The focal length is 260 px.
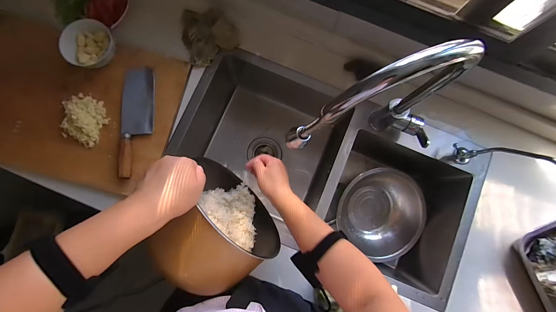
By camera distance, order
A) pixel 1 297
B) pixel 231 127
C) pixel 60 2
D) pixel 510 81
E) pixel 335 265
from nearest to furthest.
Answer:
pixel 1 297 → pixel 335 265 → pixel 510 81 → pixel 60 2 → pixel 231 127

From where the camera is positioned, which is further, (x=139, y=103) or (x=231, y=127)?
(x=231, y=127)

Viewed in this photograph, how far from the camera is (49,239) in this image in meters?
0.264

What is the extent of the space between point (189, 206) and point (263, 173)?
178mm

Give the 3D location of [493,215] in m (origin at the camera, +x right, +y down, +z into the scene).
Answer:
(0.517, 0.143, 0.617)

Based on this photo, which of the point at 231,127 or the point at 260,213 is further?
the point at 231,127

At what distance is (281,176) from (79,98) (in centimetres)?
51.5

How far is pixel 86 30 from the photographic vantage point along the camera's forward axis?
1.956 feet

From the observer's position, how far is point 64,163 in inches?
23.17

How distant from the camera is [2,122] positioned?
0.590 metres

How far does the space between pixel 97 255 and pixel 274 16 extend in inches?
25.29

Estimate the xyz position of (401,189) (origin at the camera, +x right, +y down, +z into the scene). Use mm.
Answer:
(366, 99, 760)

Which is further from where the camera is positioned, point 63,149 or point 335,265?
point 63,149

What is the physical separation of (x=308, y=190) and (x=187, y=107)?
16.63 inches

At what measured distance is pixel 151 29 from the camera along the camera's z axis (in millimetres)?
641

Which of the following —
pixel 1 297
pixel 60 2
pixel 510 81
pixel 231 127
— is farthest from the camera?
pixel 231 127

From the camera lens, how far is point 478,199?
626 mm

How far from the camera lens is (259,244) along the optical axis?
1.778 feet

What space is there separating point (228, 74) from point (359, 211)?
0.569m

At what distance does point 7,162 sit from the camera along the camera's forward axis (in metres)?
0.576

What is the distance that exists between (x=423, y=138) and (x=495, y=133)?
16.53 inches

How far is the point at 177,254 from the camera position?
0.377 m

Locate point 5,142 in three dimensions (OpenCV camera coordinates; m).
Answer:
(-0.618, -0.030, 0.582)
